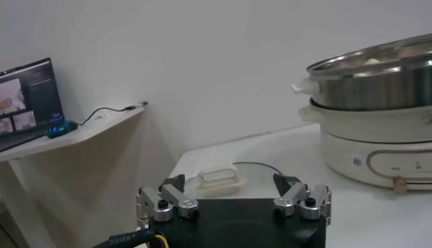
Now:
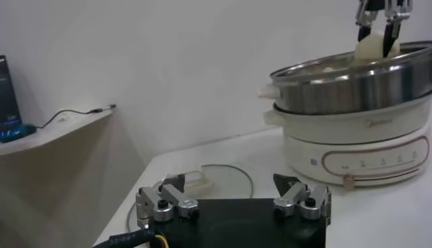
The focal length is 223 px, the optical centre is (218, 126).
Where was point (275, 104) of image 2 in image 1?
[312, 99]
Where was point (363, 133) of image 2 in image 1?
[419, 130]
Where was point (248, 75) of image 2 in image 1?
[280, 69]
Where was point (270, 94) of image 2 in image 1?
[307, 88]
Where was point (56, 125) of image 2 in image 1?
[94, 122]
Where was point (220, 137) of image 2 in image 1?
[250, 134]
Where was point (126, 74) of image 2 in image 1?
[157, 72]
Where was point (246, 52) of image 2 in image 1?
[277, 45]
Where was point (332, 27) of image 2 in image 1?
[374, 14]
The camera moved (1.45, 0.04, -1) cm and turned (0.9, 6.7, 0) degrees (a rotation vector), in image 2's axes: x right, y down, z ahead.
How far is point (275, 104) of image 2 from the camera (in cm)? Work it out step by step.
In image 1: (312, 99)
Lens distortion: small
Without the rotation = (312, 99) rotated by (-0.9, -6.7, 0) degrees = (282, 104)
Disparity in x = 282 - 275 = 7 px, too small to triangulate
Estimated depth ≈ 50.7 cm
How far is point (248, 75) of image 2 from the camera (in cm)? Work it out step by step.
In image 1: (280, 69)
Lens distortion: small
Without the rotation = (280, 69) rotated by (-0.9, -6.7, 0) degrees = (252, 74)
Disparity in x = 252 - 248 = 4 px, too small to triangulate
Estimated depth ≈ 77.3 cm
